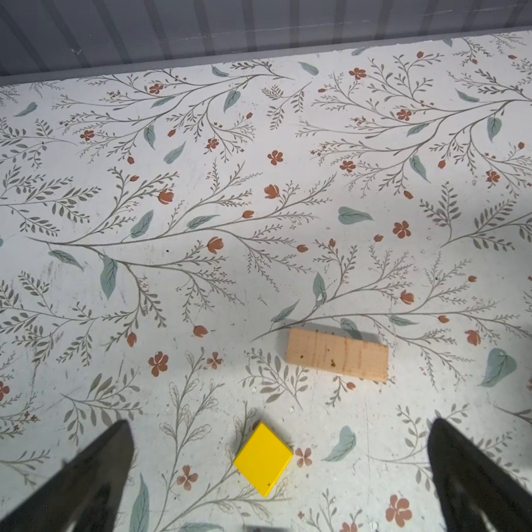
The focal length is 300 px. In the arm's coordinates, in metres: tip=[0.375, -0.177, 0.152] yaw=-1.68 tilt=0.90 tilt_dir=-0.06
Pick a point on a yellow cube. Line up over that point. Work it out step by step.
Yellow cube: pixel (262, 458)
Where the gripper would land: (287, 424)
Error right in the image ≈ -0.016 m
Error up in the image ≈ -0.019 m
Image right, in the arm's axes = (cos(yaw), sin(yaw)) = (cos(-1.68), sin(-1.68)) = (-0.109, -0.994)
Image up, in the arm's axes = (-sin(yaw), cos(yaw)) = (0.994, -0.109)
Move = error right × image right + error up × image up = -0.016 × (-0.109, -0.994) + (-0.019) × (0.994, -0.109) = (-0.017, 0.018) m
Goal = tip + move = (0.375, -0.177) + (-0.017, 0.018) = (0.358, -0.159) m
Length of the move = √((-0.017)² + 0.018²) = 0.025 m
Lined up to begin with (within 0.02 m)? 0.025 ≥ 0.02, so no
